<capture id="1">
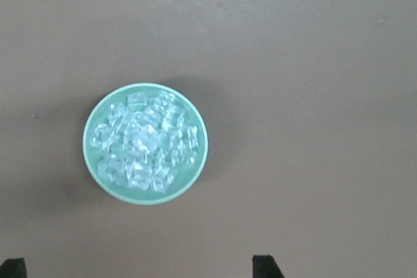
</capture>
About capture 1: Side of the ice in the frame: left.
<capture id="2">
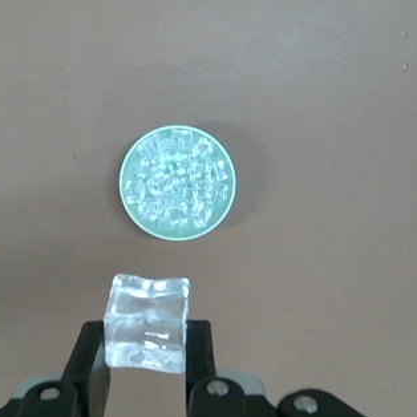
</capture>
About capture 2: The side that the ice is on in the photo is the left.
